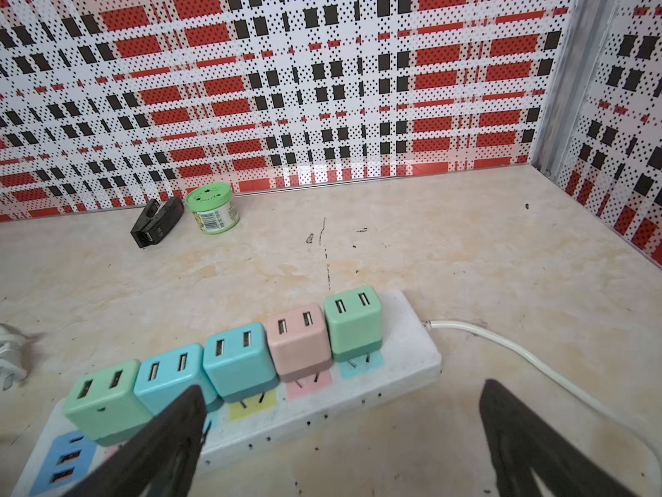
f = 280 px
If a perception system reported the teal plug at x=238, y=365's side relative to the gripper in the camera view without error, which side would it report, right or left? left
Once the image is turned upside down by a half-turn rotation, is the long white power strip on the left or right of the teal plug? left
